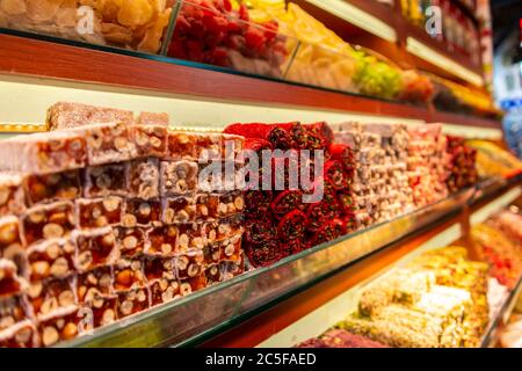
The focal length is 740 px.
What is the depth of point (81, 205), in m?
0.86
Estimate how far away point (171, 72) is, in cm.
121.7
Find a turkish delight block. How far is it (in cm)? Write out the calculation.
Pixel: (84, 115)
Endpoints: (46, 117), (132, 115)
Size in pixels = sqrt((132 - 46)**2 + (117 - 115)**2) = 86 px
Physical size ~ 12.0 cm
Depth = focal length * physical size / size in pixels = 740 * 12.0 / 86 = 103.3 cm
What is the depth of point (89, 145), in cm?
86.2
